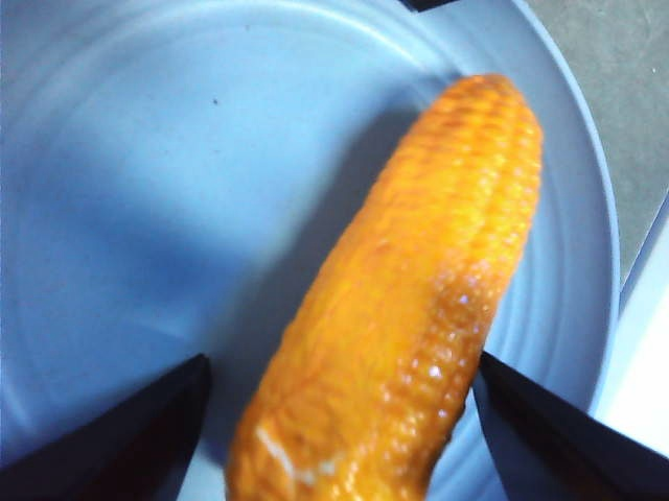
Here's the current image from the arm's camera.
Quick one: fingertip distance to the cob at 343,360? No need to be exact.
About 1 inch
